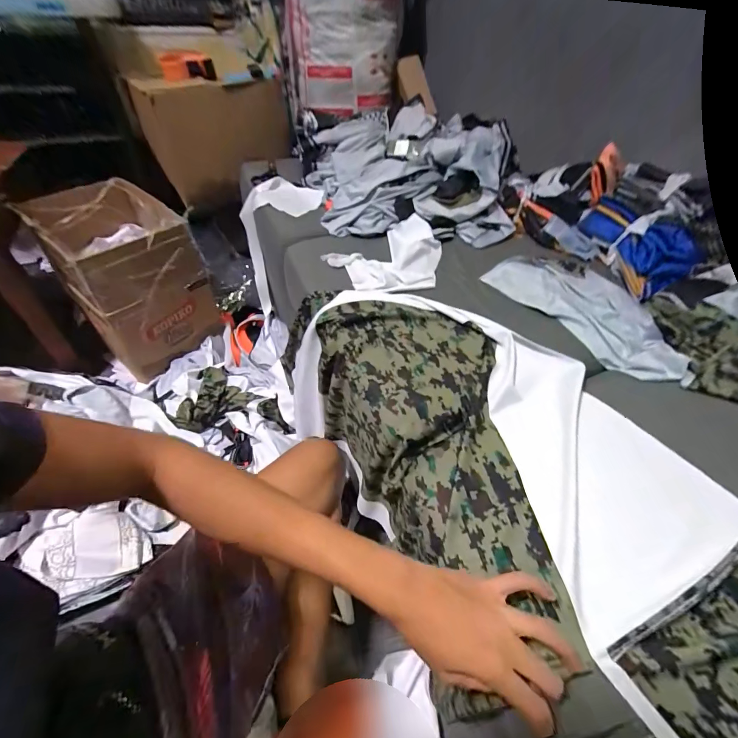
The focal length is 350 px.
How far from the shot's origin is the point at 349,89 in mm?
1084

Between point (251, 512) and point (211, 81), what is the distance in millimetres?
1147

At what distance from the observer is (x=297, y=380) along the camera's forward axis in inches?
29.96

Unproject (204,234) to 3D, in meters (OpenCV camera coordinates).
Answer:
(-0.557, -0.454, 1.198)

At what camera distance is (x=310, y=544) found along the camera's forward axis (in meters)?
0.301

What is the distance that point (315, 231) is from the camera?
82.4 centimetres

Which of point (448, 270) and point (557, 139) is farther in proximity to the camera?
point (557, 139)

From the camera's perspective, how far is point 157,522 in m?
0.680

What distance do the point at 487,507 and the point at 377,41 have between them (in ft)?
4.657

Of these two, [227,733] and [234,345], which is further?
[234,345]

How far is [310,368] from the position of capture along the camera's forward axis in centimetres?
72.5

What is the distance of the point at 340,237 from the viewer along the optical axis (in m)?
0.791

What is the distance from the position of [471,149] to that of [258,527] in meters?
0.927

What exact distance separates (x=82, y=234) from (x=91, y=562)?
822 millimetres

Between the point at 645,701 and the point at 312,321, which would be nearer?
the point at 645,701

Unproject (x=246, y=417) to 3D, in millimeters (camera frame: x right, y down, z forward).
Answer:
(-278, 111, 804)

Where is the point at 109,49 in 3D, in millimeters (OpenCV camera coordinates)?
(-731, -901, 998)

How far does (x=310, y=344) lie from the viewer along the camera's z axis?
0.667m

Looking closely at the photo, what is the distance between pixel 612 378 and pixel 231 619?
0.679m

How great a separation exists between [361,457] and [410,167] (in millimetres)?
690

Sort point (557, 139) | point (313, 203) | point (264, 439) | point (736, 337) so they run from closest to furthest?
point (736, 337) < point (264, 439) < point (313, 203) < point (557, 139)

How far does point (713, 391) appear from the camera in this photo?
0.506m

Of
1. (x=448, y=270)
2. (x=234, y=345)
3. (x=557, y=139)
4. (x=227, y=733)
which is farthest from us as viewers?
(x=557, y=139)
